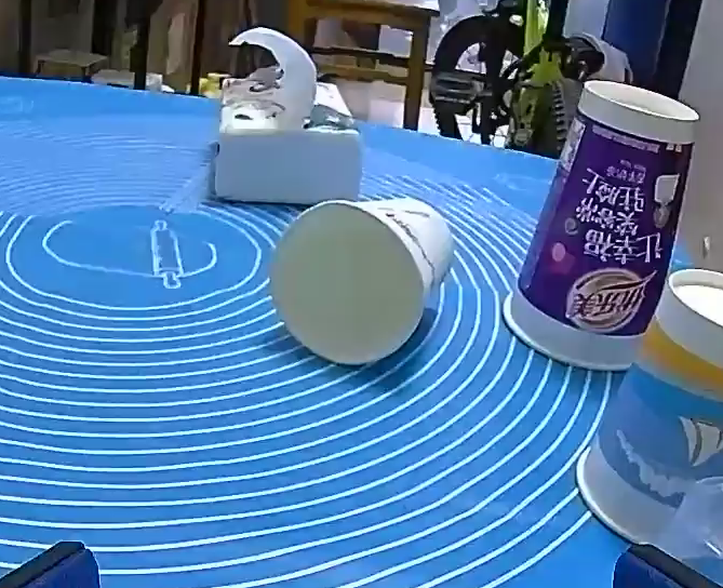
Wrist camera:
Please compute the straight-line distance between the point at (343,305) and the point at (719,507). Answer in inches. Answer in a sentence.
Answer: The Euclidean distance from the point at (343,305) to the point at (719,507) measures 6.8 in.
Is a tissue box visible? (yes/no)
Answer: yes
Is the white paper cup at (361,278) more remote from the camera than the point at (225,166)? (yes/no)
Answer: no
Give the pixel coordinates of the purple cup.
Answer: (607,225)
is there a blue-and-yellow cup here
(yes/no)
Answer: yes
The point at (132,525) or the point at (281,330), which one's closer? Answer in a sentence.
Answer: Comparing how far the point at (281,330) and the point at (132,525) are from the camera, the nearer is the point at (132,525).
